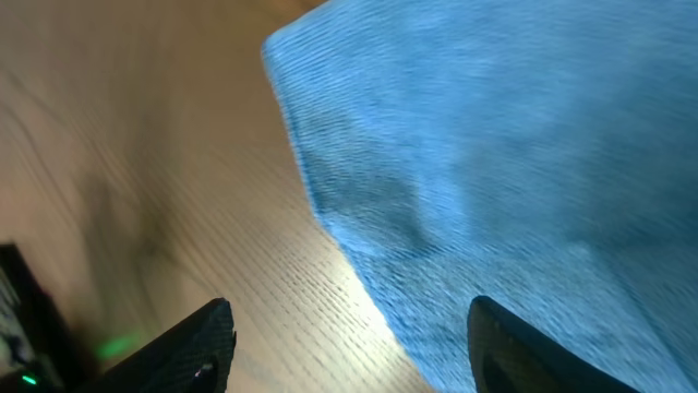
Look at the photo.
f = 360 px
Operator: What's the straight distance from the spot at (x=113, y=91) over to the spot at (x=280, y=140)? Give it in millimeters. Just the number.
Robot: 187
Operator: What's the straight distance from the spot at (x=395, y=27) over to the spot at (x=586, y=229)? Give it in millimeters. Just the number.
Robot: 111
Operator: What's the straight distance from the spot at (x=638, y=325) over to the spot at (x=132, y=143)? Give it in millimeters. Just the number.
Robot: 326
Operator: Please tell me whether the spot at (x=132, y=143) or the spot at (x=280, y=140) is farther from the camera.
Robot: spot at (x=132, y=143)
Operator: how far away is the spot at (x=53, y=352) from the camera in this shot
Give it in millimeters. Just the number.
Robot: 354
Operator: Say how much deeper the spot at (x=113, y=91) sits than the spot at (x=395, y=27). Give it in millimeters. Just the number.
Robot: 136
